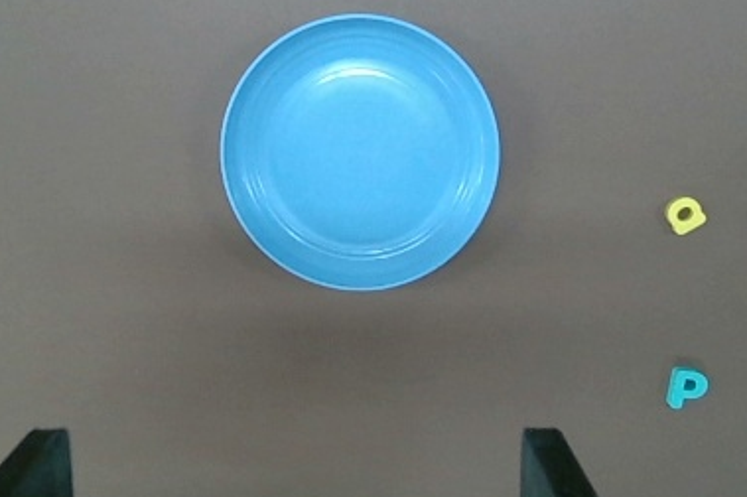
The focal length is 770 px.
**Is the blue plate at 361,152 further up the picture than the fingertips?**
Yes.

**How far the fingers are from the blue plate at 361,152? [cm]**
About 40.2 centimeters from the blue plate at 361,152.

